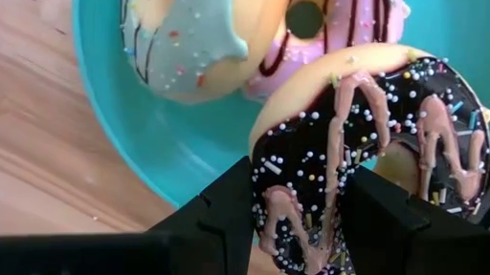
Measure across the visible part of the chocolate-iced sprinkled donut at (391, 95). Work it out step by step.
Real span ~ 7.2 cm
Edges: (256, 220), (471, 89)
Span in the image = sqrt((471 - 256)**2 + (220 - 89)**2) = 252 px
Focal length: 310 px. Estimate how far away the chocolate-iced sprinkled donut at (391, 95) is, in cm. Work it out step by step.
Depth = focal length * real span / span in the image = 310 * 7.2 / 252 = 8.9 cm
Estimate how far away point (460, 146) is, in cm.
8.9
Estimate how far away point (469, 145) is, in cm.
8.9
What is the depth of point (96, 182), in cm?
16.9
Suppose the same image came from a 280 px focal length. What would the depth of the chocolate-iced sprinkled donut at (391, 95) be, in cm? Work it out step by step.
Depth = focal length * real span / span in the image = 280 * 7.2 / 252 = 8.0 cm
